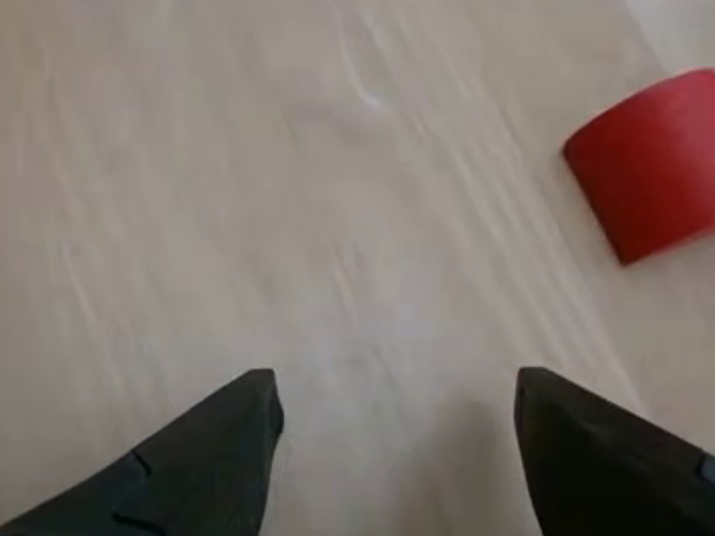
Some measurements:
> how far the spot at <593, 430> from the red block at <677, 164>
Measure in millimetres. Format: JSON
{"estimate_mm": 69}
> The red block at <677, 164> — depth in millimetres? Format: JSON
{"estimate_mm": 127}
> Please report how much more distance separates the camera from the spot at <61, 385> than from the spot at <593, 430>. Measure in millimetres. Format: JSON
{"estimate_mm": 20}
